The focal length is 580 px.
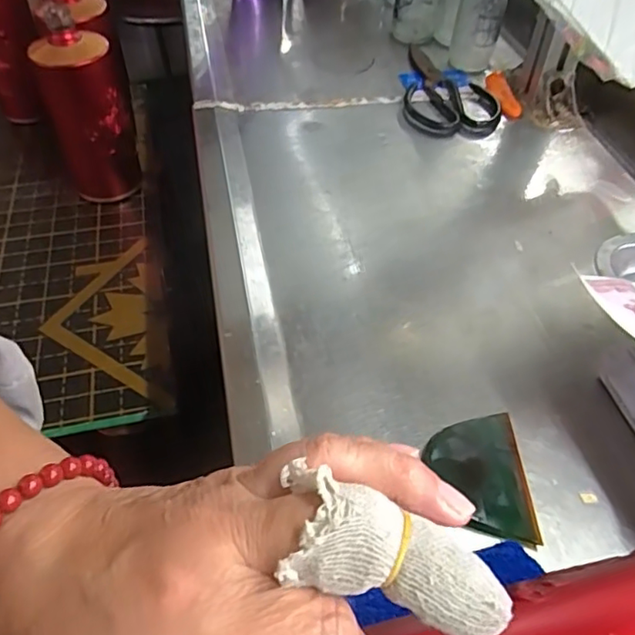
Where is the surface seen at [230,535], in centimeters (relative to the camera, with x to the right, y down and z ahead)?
(-2.4, 5.9, 15.8)

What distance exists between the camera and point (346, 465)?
0.576 ft

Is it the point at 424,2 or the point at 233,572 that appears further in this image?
the point at 424,2

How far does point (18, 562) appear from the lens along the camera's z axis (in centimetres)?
17.2

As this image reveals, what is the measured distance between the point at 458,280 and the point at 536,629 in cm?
67.8

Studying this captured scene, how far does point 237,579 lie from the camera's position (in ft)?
0.498

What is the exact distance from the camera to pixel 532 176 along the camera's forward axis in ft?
2.300

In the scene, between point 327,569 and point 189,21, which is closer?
point 327,569

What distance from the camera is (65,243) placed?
2.174 feet

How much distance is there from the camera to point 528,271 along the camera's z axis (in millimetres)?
789

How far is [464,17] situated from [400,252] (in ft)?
1.011

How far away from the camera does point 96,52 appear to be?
1.979 ft

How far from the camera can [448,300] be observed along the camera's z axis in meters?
0.862

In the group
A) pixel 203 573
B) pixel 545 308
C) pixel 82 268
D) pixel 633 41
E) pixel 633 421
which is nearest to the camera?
pixel 203 573

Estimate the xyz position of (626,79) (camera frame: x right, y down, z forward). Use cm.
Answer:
(29.8, -22.9, 55.8)

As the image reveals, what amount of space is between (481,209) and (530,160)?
94mm

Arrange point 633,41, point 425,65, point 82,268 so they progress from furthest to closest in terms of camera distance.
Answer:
point 425,65 → point 82,268 → point 633,41

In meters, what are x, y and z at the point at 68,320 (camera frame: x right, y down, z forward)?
(-0.254, 0.003, 0.593)

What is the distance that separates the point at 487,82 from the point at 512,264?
24.5 centimetres

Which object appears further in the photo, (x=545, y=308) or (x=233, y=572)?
(x=545, y=308)

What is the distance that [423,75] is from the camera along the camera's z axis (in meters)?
0.689

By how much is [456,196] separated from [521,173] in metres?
0.084

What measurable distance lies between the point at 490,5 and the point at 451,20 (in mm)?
55
